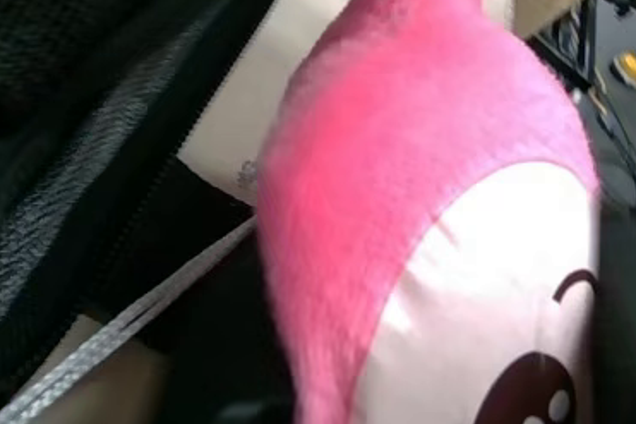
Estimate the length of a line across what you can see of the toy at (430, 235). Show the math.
Real size: about 3.4 cm
Opposite edges: (259, 235), (599, 235)
Size in the image = 599 - 259 = 340 px
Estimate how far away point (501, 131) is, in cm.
6.6
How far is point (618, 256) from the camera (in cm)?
7.0
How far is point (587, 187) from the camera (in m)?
0.070
